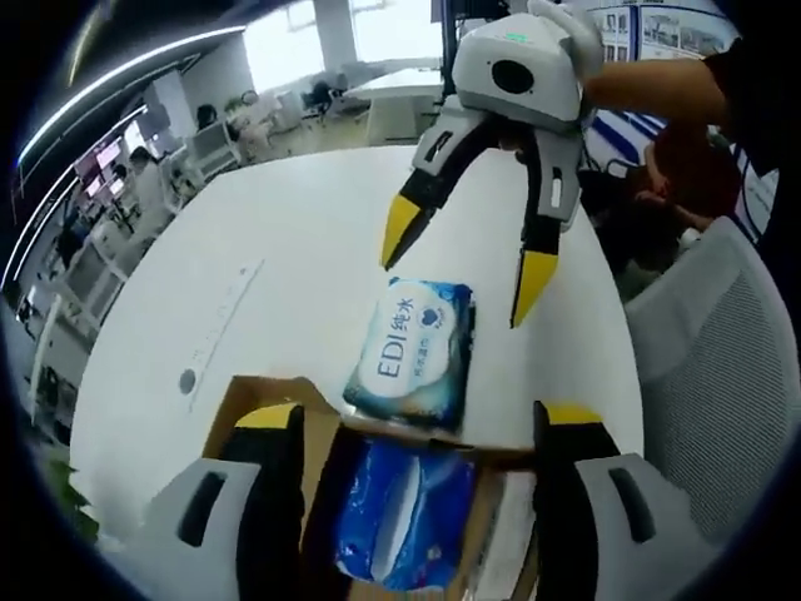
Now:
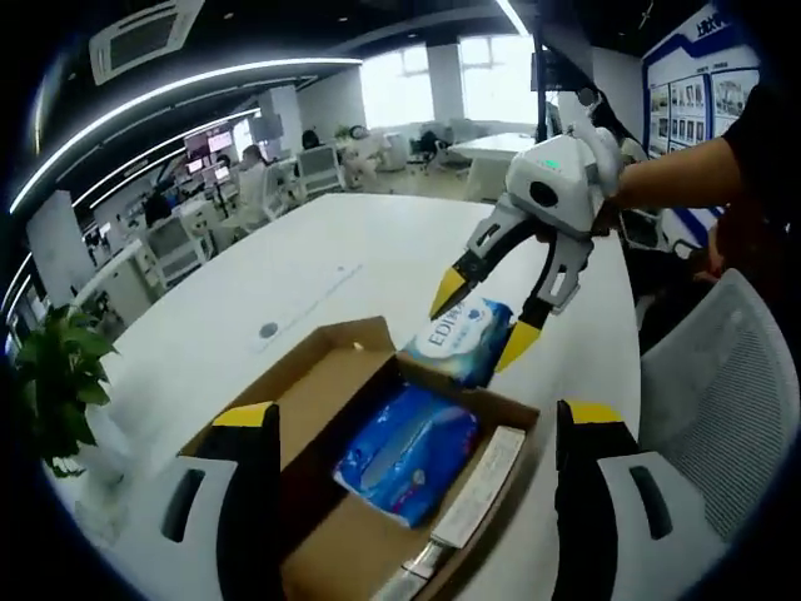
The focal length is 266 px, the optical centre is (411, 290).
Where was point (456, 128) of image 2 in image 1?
[349, 73]
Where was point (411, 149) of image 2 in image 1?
[304, 104]
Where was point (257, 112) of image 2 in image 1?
[143, 109]
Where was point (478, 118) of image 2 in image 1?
[372, 59]
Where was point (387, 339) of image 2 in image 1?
[323, 402]
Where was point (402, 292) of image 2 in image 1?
[320, 285]
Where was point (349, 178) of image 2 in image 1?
[245, 149]
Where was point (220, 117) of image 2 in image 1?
[110, 127]
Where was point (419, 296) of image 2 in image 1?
[343, 285]
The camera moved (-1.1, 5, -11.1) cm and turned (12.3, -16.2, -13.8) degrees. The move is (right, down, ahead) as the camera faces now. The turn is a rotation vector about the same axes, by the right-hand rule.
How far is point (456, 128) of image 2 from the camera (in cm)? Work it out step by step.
Match in image 1: (349, 73)
Lens distortion: too large to triangulate
Estimated depth ≈ 393.4 cm
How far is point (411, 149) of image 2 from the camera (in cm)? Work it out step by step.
Match in image 1: (304, 104)
Lens distortion: too large to triangulate
Estimated depth ≈ 432.6 cm
